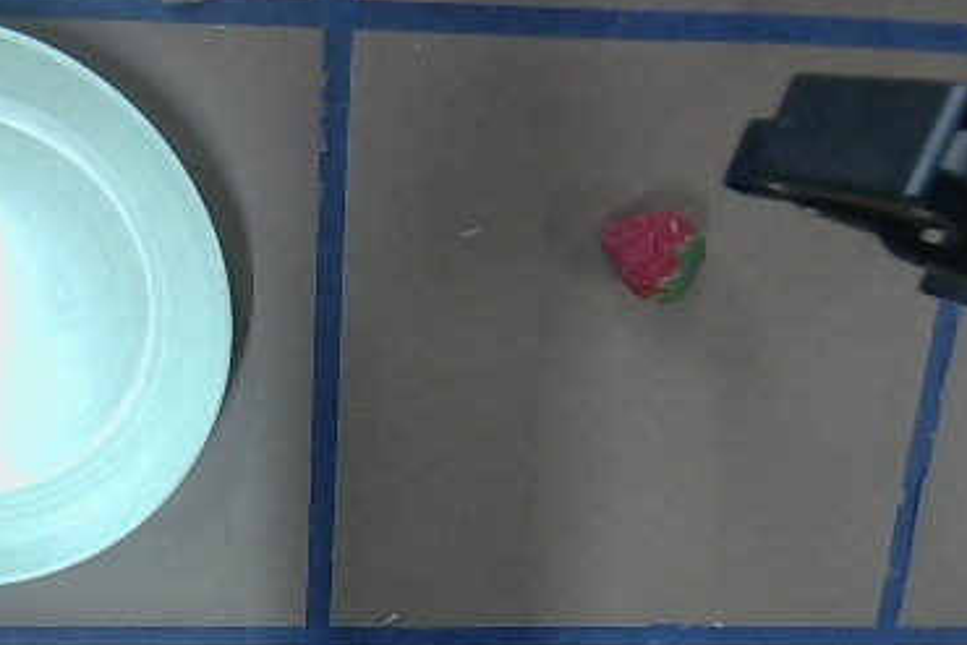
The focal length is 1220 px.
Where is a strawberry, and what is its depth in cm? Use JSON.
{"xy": [657, 249], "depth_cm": 42.8}
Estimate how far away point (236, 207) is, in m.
0.439
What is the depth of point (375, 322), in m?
0.456
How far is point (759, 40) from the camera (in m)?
0.434
